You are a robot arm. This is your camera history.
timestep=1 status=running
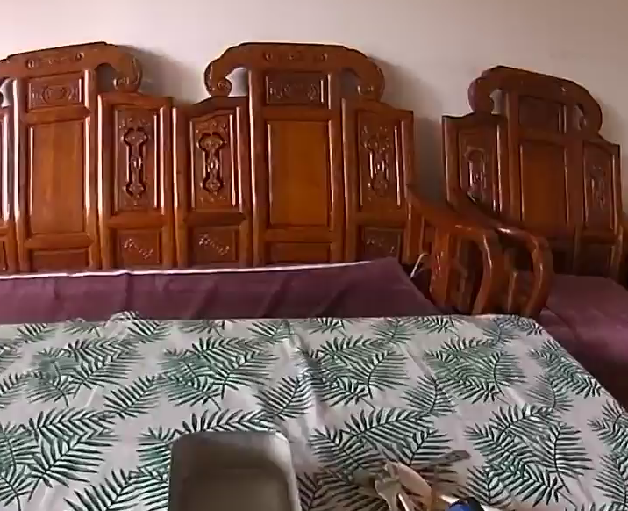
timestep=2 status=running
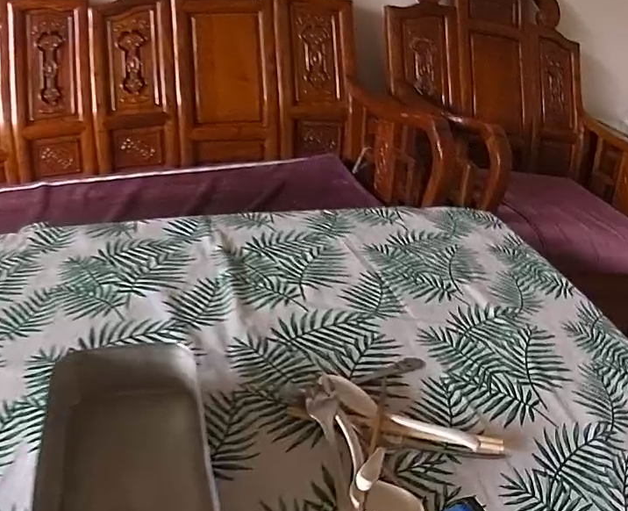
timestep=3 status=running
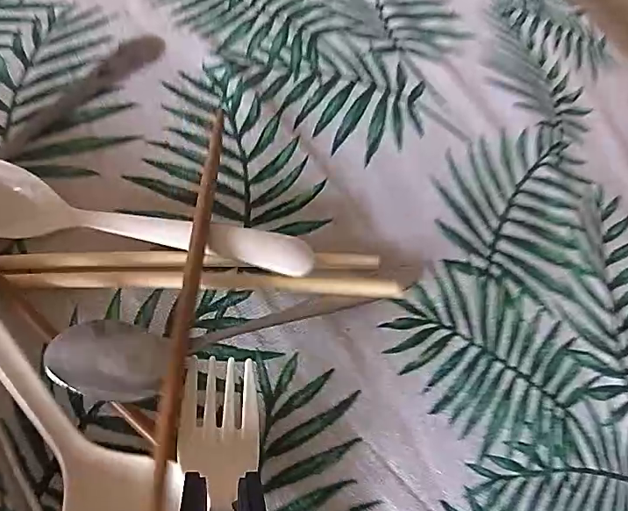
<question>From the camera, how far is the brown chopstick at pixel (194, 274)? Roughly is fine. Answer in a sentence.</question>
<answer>The estimated depth of the brown chopstick at pixel (194, 274) from the camera is 0.2m.</answer>
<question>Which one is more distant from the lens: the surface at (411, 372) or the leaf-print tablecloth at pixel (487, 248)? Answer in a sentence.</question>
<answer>Checking the surface at (411, 372) against the leaf-print tablecloth at pixel (487, 248), the farther from the camera turns out to be the leaf-print tablecloth at pixel (487, 248).</answer>
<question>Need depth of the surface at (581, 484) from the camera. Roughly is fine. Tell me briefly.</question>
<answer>Measured from the camera, the surface at (581, 484) is 0.2m away.</answer>
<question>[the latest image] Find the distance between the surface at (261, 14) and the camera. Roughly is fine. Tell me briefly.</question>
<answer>The surface at (261, 14) sits 0.3m from the camera.</answer>
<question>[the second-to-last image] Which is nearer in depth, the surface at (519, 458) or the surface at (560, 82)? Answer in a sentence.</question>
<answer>Depth-wise, of the surface at (519, 458) and the surface at (560, 82), the nearer is the surface at (519, 458).</answer>
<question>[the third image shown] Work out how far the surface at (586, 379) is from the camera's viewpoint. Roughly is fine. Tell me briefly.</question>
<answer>The surface at (586, 379) sits 0.2m from the camera.</answer>
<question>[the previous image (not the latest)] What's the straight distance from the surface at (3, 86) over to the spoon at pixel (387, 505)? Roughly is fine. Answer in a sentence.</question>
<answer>distance from the surface at (3, 86) to the spoon at pixel (387, 505) is roughly 1.4m</answer>
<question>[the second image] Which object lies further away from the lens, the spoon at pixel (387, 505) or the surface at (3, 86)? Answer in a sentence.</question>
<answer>Of the two, the spoon at pixel (387, 505) and the surface at (3, 86), the farther is the surface at (3, 86).</answer>
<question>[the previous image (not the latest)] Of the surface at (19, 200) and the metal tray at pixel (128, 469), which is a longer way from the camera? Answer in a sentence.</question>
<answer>Between the metal tray at pixel (128, 469) and the surface at (19, 200), the one that lies farther from the camera is the surface at (19, 200).</answer>
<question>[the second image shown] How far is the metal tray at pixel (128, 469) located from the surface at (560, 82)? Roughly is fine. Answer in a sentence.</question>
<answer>The Euclidean distance from the metal tray at pixel (128, 469) to the surface at (560, 82) measures 1.7m.</answer>
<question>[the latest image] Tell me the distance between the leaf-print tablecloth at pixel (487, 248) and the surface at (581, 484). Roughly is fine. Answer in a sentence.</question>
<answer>The segment joining the leaf-print tablecloth at pixel (487, 248) and the surface at (581, 484) has a length of 0.1m.</answer>
